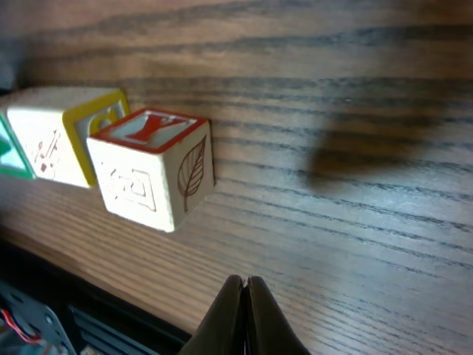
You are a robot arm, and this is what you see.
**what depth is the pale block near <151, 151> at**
Around 95 millimetres.

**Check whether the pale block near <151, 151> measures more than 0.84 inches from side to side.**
Yes.

